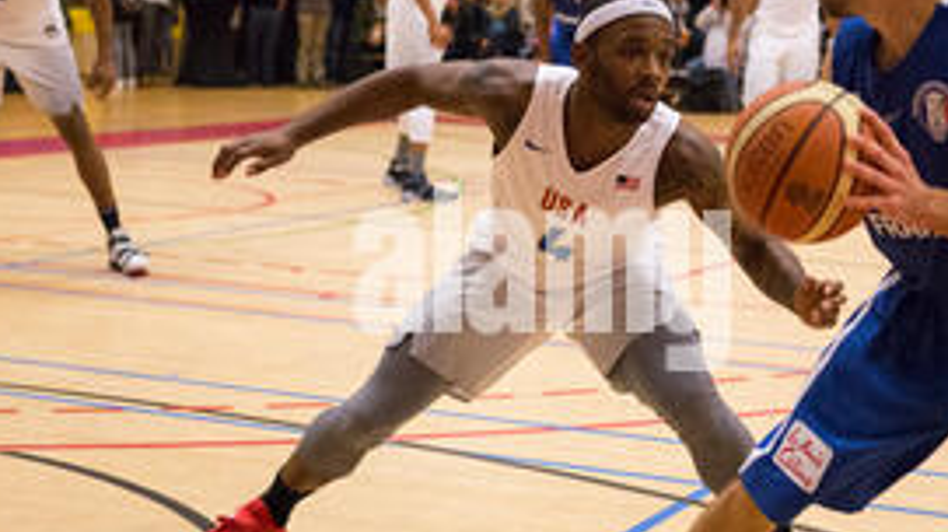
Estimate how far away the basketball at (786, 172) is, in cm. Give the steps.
Edge pixels: (794, 82), (794, 244)
True size ~ 31.0 cm
Size in pixels = 244 - 82 = 162 px
Focal length ~ 1740 px
Depth = focal length * true size / size in pixels = 1740 * 31.0 / 162 = 333.0 cm
